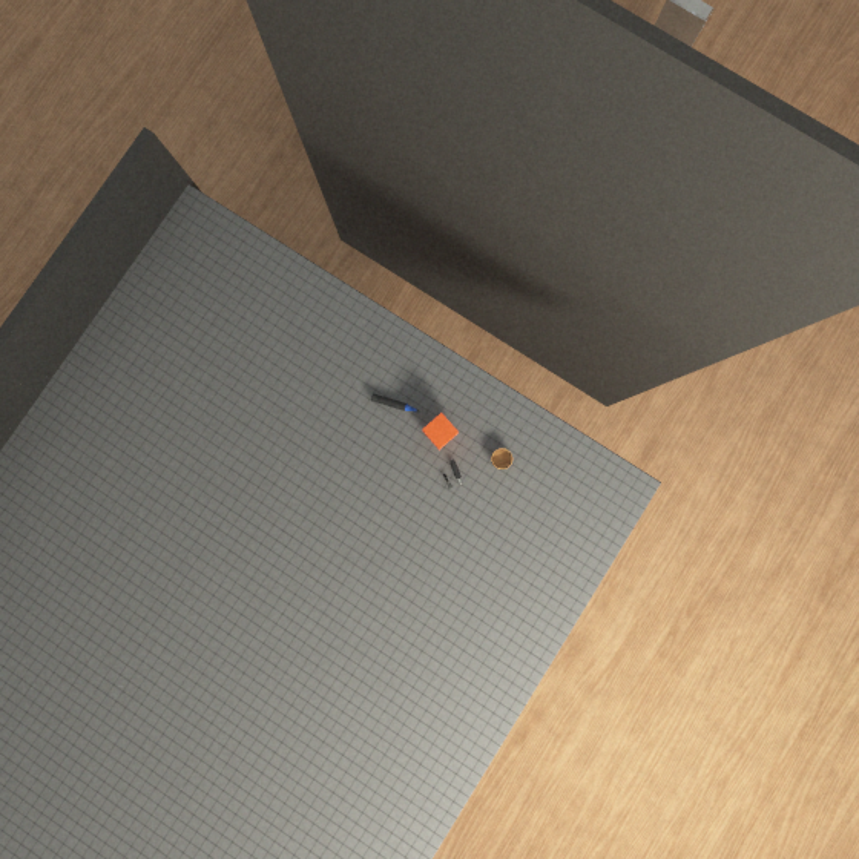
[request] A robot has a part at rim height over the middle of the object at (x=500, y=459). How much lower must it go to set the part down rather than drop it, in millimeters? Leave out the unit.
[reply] 14
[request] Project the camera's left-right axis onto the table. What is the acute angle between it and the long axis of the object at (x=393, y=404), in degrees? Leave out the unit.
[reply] 17
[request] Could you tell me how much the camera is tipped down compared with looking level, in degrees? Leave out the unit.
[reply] 85
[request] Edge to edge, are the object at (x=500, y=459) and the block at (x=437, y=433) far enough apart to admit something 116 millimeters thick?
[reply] Nope.
